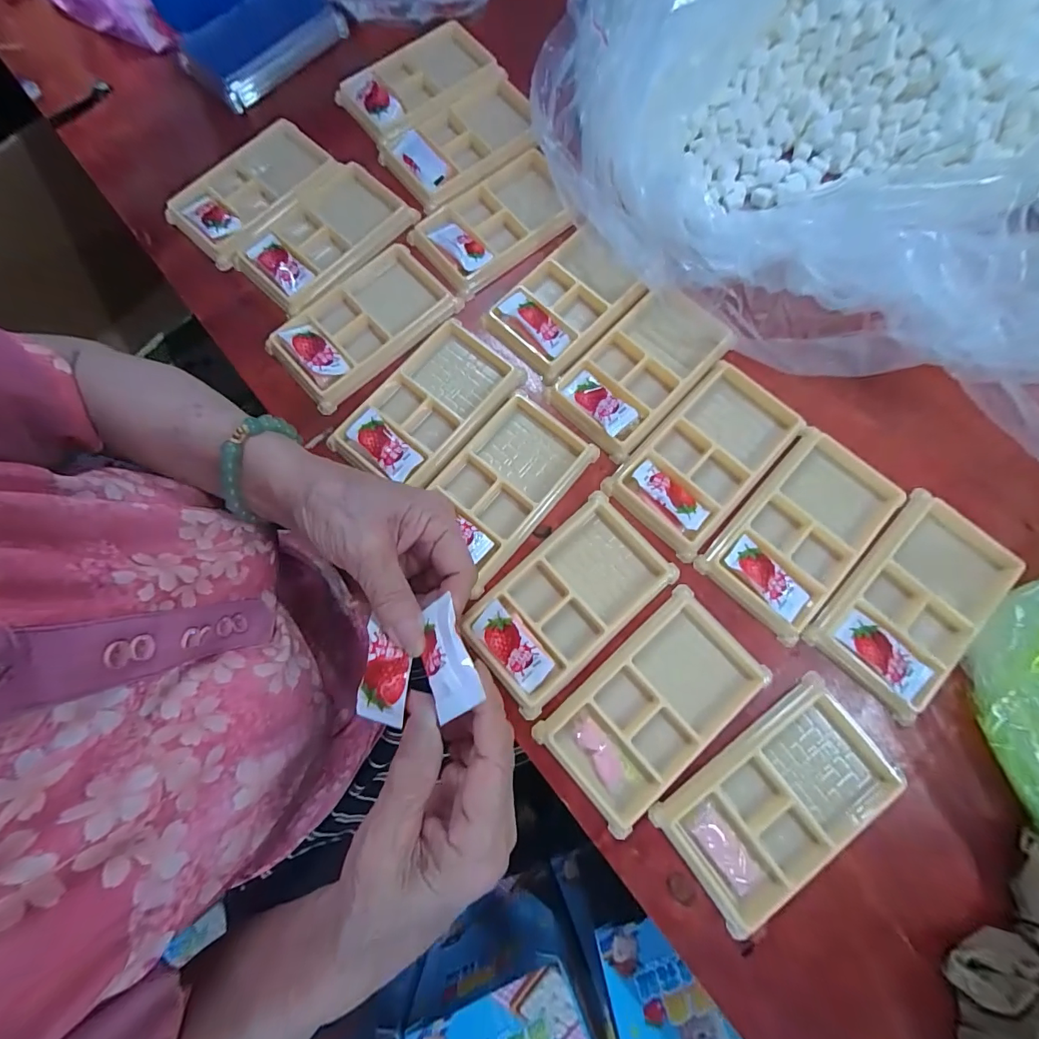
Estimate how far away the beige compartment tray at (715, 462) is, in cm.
31.9
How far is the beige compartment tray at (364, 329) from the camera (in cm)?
34.9
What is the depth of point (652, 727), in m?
0.279
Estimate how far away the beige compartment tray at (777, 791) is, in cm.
27.2
